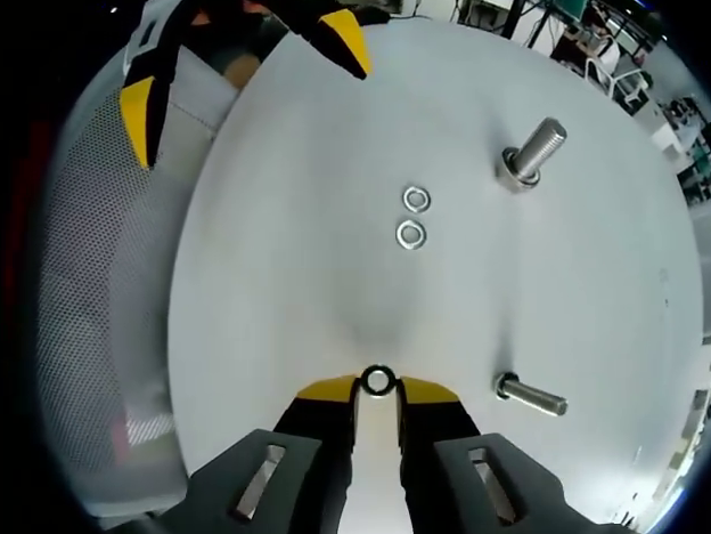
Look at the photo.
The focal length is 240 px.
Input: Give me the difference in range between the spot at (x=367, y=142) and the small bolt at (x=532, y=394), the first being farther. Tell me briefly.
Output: Just about 7.7 cm.
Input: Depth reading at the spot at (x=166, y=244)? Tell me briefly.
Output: Approximately 16.3 cm.
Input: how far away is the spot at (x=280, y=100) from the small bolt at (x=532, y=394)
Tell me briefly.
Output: About 29.1 cm.
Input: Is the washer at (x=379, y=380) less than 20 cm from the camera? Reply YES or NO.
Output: YES
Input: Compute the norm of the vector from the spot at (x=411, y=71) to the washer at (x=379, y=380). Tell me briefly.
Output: They're about 27.2 cm apart.
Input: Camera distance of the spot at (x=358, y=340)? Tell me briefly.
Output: 13.2 cm.
